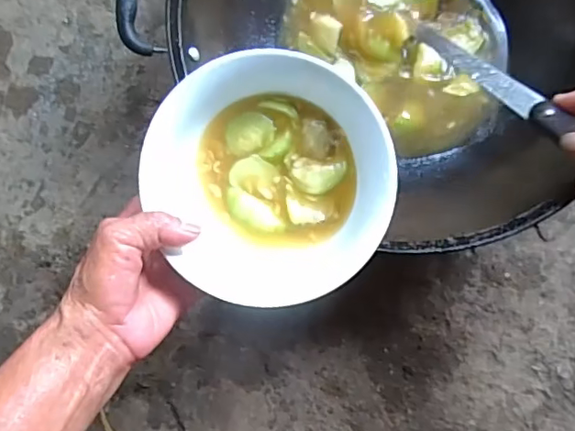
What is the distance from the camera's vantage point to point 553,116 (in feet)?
1.39

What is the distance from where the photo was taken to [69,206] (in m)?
0.59

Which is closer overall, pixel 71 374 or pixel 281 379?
pixel 71 374

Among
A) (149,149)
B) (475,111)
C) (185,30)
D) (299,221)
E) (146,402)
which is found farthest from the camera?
(146,402)

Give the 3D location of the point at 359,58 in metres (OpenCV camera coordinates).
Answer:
(0.069, -0.155, 0.535)

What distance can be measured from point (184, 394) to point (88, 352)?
293 mm

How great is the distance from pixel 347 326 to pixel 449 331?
3.95 inches

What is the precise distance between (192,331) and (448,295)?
0.868ft

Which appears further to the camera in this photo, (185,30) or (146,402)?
(146,402)

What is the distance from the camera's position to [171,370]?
0.58 meters

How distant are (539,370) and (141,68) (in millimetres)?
509

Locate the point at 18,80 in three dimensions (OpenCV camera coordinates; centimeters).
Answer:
(-30.8, -15.5, 59.4)

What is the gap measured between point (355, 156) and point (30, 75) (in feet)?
1.33

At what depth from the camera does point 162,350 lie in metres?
0.58

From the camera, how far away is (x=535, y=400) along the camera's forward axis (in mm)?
563

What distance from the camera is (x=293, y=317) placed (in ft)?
1.90

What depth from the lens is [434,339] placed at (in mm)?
568

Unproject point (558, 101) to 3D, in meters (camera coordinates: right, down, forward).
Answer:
(0.204, -0.088, 0.428)

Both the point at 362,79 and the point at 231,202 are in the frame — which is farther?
the point at 362,79

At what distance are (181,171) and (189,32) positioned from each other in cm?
14.6

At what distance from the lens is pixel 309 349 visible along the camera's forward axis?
1.897ft

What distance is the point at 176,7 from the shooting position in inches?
17.82

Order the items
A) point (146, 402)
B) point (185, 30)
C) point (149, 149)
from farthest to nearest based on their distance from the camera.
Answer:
point (146, 402) > point (185, 30) > point (149, 149)
